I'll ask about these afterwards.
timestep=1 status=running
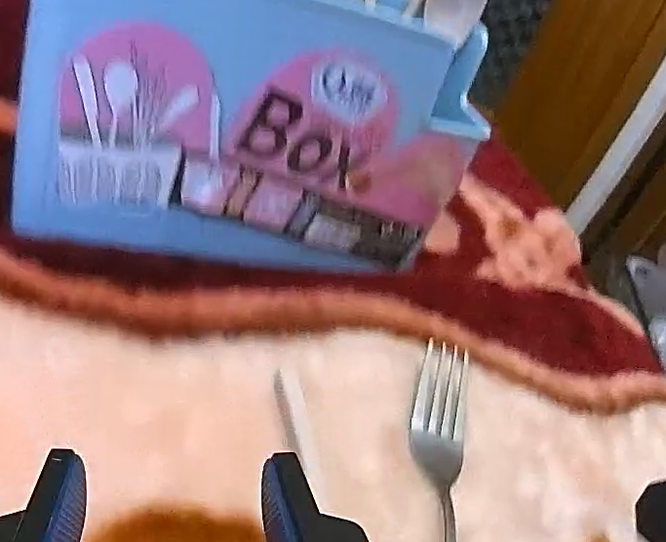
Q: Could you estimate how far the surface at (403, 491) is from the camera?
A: It's 191 mm away.
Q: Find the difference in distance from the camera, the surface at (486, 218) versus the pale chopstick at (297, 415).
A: Roughly 181 mm.
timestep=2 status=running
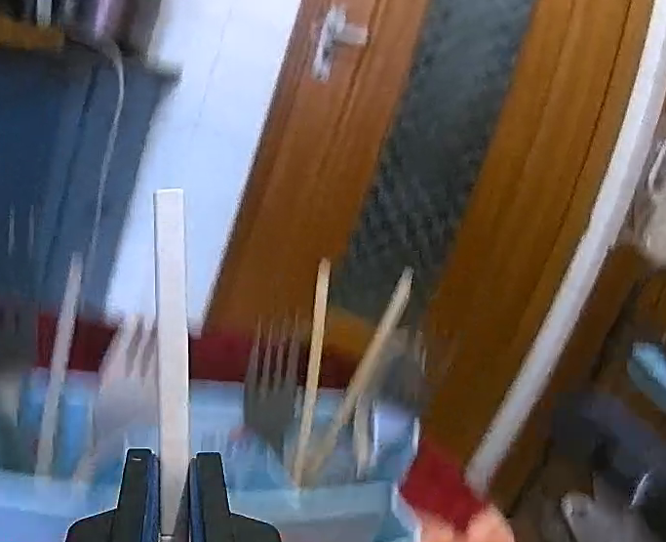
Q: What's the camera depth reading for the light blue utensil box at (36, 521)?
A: Roughly 142 mm from the viewpoint.
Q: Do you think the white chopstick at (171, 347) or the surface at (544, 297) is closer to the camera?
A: Going with the white chopstick at (171, 347).
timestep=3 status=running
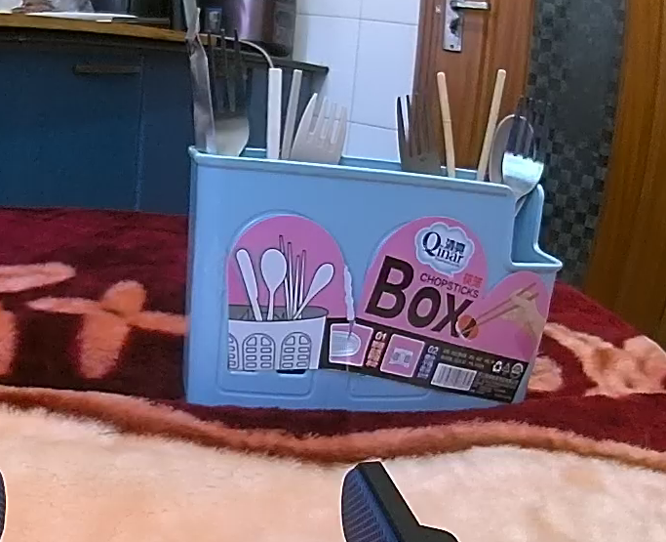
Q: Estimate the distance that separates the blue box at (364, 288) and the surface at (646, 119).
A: Around 1427 mm, point to point.
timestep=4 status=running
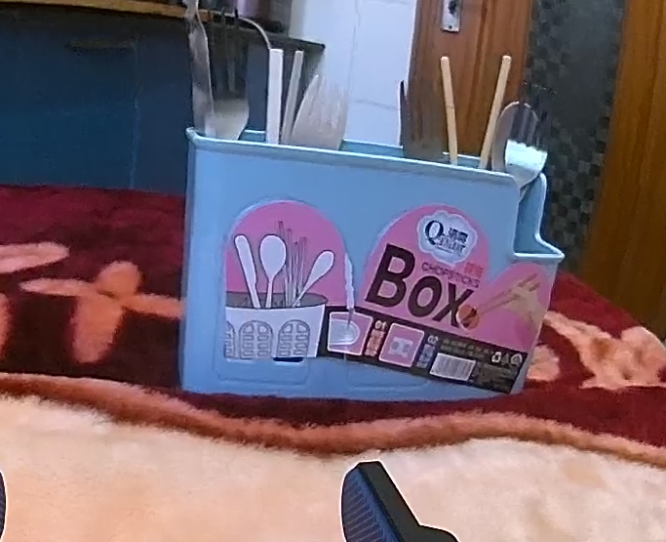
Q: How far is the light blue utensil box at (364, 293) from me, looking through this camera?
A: It's about 261 mm away.
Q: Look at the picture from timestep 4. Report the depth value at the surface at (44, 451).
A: Around 190 mm.
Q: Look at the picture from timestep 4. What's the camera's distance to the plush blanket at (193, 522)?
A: Approximately 179 mm.
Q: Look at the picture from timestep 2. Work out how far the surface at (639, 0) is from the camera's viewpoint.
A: About 1326 mm.
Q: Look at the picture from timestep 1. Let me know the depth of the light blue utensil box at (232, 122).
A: That's 200 mm.
